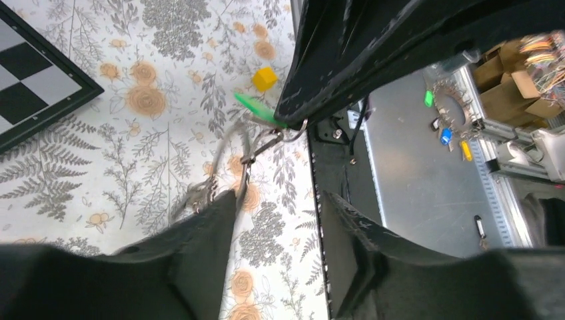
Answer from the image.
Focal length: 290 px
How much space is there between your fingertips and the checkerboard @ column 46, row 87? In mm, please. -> About 300 mm
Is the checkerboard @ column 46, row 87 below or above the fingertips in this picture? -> Above
